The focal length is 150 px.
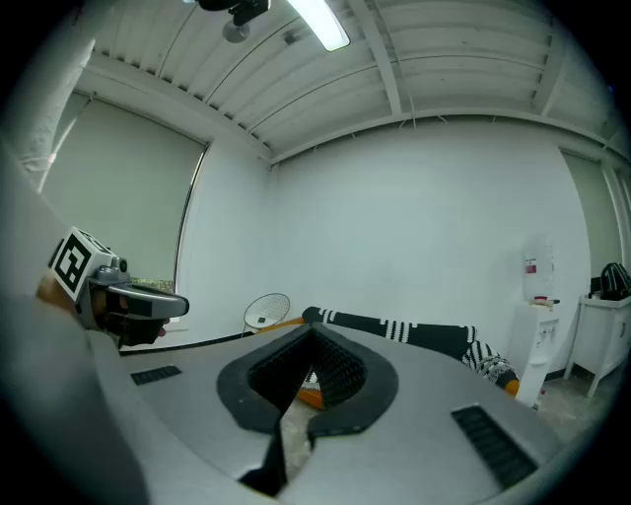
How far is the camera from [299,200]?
1943 mm

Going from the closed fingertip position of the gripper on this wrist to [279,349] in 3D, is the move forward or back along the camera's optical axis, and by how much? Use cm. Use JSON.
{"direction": "back", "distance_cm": 3.5}

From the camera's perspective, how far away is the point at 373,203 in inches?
55.92

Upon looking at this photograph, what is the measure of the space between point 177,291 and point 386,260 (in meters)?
2.059

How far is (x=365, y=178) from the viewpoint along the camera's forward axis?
1512 mm

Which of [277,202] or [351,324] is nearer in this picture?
[351,324]

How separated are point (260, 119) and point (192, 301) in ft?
7.924

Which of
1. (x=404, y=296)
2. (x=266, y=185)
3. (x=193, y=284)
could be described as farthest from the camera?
(x=266, y=185)

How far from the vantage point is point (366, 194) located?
4.833ft

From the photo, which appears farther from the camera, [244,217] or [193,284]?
[244,217]

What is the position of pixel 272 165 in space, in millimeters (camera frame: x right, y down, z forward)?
(-700, -1424, 2344)

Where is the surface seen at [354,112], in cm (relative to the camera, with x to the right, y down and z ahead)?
(50.9, -166.0, 143.4)

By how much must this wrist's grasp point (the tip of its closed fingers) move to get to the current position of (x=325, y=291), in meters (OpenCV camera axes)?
(0.138, 0.403, 1.402)

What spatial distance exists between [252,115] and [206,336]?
283.7cm

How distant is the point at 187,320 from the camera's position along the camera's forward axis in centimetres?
121.4

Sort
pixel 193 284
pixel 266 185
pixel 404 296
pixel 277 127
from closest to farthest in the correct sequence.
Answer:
1. pixel 404 296
2. pixel 193 284
3. pixel 277 127
4. pixel 266 185

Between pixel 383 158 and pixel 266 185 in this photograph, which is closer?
pixel 383 158

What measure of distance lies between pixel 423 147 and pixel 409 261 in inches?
49.38

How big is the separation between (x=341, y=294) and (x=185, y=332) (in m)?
1.710

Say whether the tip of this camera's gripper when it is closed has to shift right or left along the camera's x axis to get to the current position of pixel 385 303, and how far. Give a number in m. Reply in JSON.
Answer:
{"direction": "right", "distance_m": 0.638}

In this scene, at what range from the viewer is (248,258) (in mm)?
1937

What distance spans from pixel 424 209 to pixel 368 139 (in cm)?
114.2

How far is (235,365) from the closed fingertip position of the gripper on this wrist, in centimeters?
6.2

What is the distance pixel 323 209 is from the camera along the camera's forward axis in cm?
171.3

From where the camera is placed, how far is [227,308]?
1.609 m

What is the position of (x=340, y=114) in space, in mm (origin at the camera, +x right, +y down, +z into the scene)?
(345, -1667, 1493)

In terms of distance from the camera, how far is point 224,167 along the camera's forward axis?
65.28 inches
